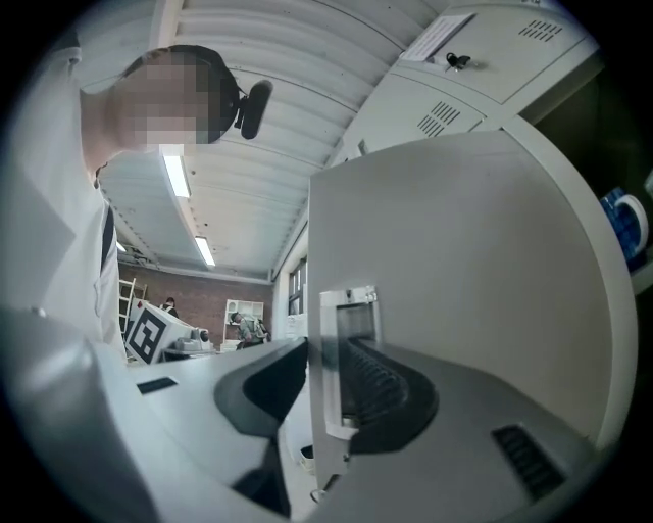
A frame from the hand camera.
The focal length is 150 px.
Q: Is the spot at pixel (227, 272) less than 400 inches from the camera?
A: Yes
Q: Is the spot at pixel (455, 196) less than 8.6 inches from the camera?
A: Yes
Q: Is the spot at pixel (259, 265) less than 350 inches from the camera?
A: Yes
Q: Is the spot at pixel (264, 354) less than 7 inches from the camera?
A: Yes
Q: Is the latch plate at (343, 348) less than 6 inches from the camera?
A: Yes
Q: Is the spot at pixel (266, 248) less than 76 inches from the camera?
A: No
